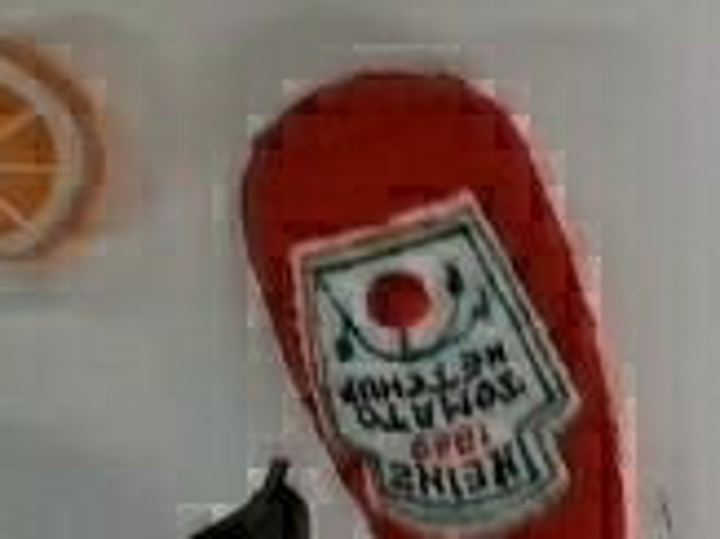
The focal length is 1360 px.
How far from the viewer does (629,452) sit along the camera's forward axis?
13.43 inches

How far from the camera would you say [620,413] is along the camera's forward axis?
1.122ft

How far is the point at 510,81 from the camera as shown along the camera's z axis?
1.142ft

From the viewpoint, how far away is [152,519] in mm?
340

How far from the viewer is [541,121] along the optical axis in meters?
0.348

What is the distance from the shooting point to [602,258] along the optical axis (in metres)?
0.346

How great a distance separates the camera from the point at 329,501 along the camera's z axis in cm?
34.7

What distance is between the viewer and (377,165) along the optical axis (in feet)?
1.076

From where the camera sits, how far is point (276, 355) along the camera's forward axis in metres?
0.345
